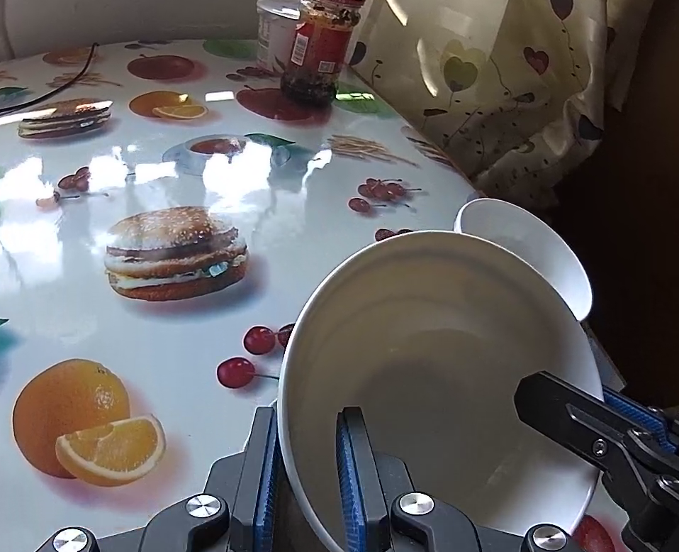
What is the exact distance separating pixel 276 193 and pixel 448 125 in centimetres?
38.3

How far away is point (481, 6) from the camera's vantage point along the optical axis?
0.487m

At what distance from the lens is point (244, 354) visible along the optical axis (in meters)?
0.234

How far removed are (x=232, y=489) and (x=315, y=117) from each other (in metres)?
0.425

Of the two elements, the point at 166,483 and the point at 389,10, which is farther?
the point at 389,10

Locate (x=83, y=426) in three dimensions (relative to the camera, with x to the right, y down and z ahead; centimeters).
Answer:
(-12.4, 7.2, 17.7)

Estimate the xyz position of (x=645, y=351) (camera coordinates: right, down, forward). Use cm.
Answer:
(73.0, 16.0, 83.5)

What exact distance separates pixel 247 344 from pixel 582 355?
0.173m

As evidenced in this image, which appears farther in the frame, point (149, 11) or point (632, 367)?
point (632, 367)

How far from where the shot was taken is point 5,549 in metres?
0.122

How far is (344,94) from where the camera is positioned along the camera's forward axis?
20.05 inches

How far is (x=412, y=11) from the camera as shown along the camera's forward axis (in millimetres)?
542

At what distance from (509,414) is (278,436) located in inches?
3.84

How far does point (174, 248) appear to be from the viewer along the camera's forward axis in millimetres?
270

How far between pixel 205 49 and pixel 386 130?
11.12 inches

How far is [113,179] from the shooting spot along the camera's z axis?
0.977 feet

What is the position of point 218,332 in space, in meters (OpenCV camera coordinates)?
(-0.068, 0.032, 0.238)

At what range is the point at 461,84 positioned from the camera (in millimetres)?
561

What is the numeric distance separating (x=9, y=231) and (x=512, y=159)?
24.82 inches

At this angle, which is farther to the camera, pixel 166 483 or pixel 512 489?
pixel 166 483

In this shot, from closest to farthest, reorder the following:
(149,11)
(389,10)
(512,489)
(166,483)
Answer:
1. (512,489)
2. (166,483)
3. (149,11)
4. (389,10)

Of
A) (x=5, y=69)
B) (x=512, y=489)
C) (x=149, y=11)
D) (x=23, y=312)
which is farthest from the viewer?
(x=149, y=11)

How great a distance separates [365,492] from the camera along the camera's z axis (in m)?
0.078
